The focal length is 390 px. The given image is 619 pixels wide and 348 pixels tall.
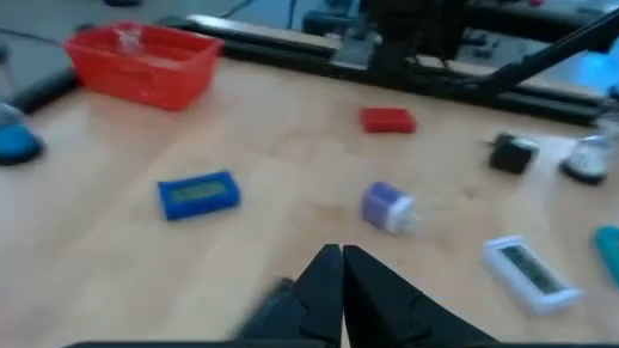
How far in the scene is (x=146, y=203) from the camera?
0.32 m

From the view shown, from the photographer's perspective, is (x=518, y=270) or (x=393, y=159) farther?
(x=393, y=159)

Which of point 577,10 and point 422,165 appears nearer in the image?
point 422,165

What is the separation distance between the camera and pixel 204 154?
386mm

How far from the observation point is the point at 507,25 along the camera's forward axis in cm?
80.9

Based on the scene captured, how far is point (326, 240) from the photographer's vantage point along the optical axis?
310 mm

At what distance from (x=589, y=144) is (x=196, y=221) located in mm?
425

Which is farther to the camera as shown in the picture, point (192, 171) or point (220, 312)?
point (192, 171)

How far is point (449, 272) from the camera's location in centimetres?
29.8

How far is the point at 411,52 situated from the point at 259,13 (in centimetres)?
305.1

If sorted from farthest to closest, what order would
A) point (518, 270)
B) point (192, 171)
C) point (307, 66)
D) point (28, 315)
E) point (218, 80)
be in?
point (307, 66) → point (218, 80) → point (192, 171) → point (518, 270) → point (28, 315)

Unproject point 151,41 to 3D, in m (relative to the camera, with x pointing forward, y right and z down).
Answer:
(0.512, -0.208, -0.174)

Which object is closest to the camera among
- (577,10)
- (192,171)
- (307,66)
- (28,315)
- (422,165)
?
(28,315)

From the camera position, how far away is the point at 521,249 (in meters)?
0.31

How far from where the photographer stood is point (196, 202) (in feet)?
1.02

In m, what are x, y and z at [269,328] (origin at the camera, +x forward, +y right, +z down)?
(0.061, -0.006, 0.025)

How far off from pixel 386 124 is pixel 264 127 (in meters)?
0.14

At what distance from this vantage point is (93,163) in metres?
0.35

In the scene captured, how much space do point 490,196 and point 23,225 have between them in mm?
407

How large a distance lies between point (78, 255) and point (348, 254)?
24.8 cm

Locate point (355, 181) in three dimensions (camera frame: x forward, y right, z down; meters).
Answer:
(0.378, 0.045, 0.007)

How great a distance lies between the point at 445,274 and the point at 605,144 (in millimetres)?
273

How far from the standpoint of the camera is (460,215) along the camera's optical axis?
354 millimetres
